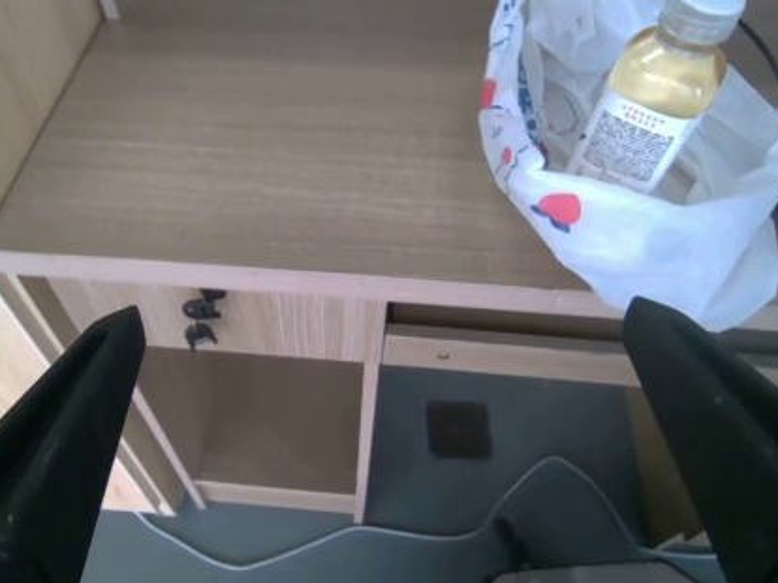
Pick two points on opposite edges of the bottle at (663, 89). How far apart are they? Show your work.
Real size ~ 5.8 cm
Endpoints: (617, 64), (703, 112)
Size in the image = sqrt((703 - 617)**2 + (112 - 64)**2) = 98 px
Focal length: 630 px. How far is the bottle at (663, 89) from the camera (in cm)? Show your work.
Depth = focal length * real size / size in the image = 630 * 5.8 / 98 = 37.3 cm
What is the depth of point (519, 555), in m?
1.061
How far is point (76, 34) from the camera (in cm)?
61.0
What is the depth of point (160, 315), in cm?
55.2
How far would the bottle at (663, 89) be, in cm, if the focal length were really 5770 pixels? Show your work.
Depth = focal length * real size / size in the image = 5770 * 5.8 / 98 = 341.5 cm
